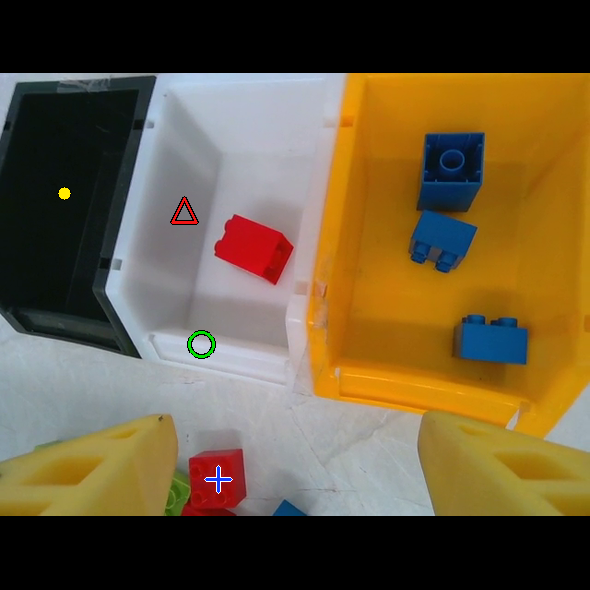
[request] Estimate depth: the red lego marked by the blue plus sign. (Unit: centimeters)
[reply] roughly 23.4 cm
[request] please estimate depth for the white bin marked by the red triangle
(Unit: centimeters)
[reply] roughly 25.4 cm
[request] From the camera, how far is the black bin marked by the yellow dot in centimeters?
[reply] roughly 29.6 cm
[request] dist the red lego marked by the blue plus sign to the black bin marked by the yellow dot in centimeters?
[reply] roughly 25.5 cm
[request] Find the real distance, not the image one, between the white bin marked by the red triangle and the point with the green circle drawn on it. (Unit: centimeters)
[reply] roughly 9.7 cm
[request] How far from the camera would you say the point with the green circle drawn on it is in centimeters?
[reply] roughly 22.4 cm
